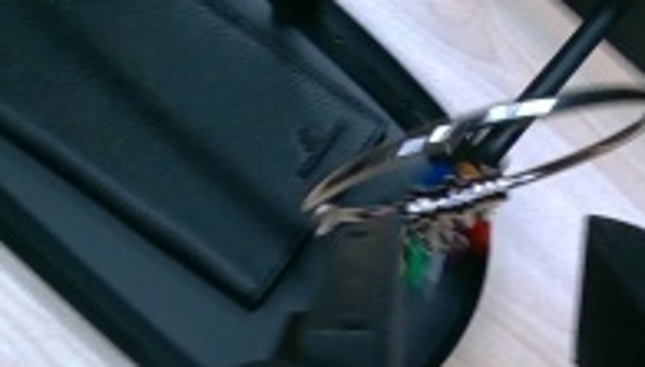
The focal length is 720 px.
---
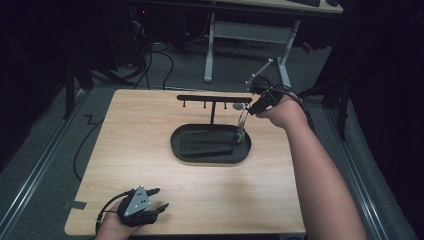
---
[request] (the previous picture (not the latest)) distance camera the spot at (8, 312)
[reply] approximately 30.5cm
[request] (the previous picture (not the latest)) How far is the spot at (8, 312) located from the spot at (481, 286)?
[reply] approximately 19.0cm
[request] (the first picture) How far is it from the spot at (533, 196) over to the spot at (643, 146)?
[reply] approximately 5.8cm
